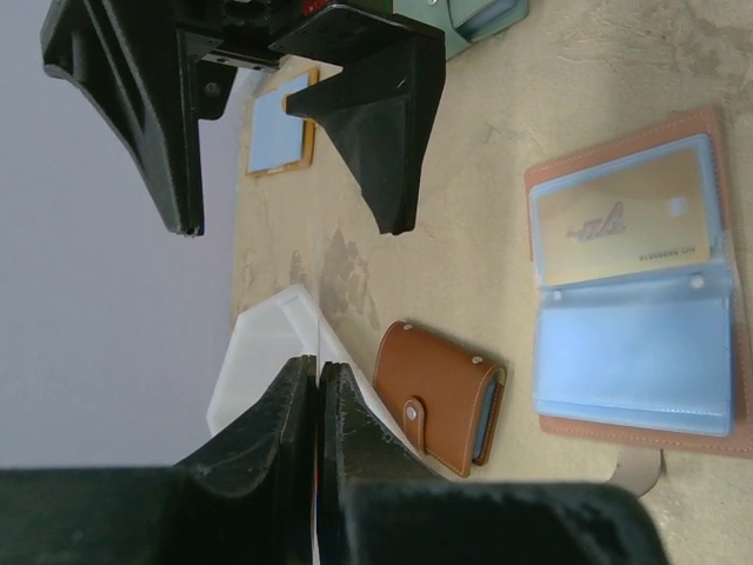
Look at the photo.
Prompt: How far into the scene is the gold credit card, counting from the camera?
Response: 26.0cm.

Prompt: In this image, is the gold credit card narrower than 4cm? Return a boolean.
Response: False

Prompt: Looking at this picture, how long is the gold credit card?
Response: 8.4cm.

